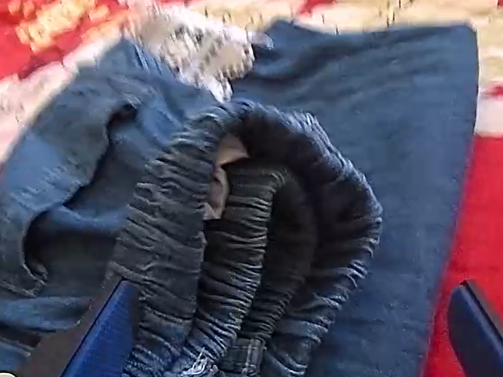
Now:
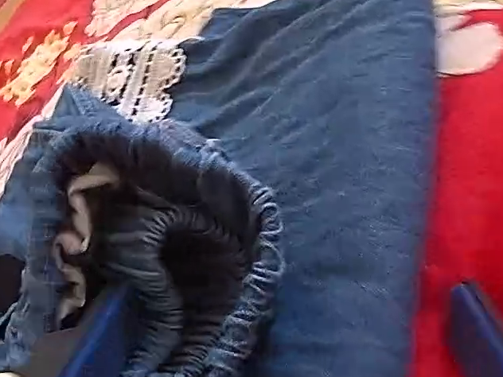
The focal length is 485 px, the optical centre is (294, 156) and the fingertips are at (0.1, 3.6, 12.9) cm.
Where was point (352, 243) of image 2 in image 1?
[397, 244]
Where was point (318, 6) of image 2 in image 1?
[383, 47]
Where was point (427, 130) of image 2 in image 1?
[464, 173]
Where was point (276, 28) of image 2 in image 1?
[342, 55]
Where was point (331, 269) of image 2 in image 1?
[378, 261]
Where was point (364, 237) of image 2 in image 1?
[408, 241]
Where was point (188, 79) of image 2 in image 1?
[252, 74]
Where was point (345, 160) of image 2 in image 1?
[398, 181]
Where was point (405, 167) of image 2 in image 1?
[445, 197]
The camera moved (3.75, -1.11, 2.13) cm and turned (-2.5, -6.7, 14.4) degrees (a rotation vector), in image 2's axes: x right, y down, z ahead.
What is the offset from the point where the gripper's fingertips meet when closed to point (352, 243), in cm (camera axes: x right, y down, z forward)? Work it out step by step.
Same point in image 1: (397, 244)
Lens distortion: small
With the camera's turn undone = (397, 244) rotated by (2.5, 6.7, -14.4) degrees = (474, 189)
Disparity in x = 474 - 352 = 122 px
Pixels from centre = 474 - 294 = 180 px
Depth = (focal length * move right - pixels from centre * move ahead) / disparity = (485 * 3.75 - 180 * 2.13) / 122 = (1818.75 - 383.4) / 122 = 1435.35 / 122 = 11.8 cm
Right of the camera = (x - centre x) * depth / focal length = (352 - 294) * 11.8 / 485 = 1.4 cm
Down from the camera = (y - centre y) * depth / focal length = (243 - 156) * 11.8 / 485 = 2.1 cm
Offset = (right, down, depth) - fingertips = (1.4, 2.1, 11.8) - (0.1, 3.6, 12.9) = (1.3, -1.5, -1.1) cm
Between the fingers? maybe
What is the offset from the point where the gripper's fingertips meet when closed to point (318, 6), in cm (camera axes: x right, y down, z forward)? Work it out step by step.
Same point in image 1: (383, 47)
Lens distortion: small
With the camera's turn undone = (383, 47) rotated by (2.5, 6.7, -14.4) degrees = (410, -5)
Disparity in x = 410 - 318 = 92 px
Pixels from centre = 410 - 294 = 116 px
Depth = (focal length * move right - pixels from centre * move ahead) / disparity = (485 * 3.75 - 116 * 2.13) / 92 = (1818.75 - 247.08) / 92 = 1571.67 / 92 = 17.1 cm
Right of the camera ≈ 0.9 cm
Down from the camera ≈ -5.5 cm
Offset = (right, down, depth) - fingertips = (0.9, -5.5, 17.1) - (0.1, 3.6, 12.9) = (0.8, -9.1, 4.2) cm
Between the fingers? no
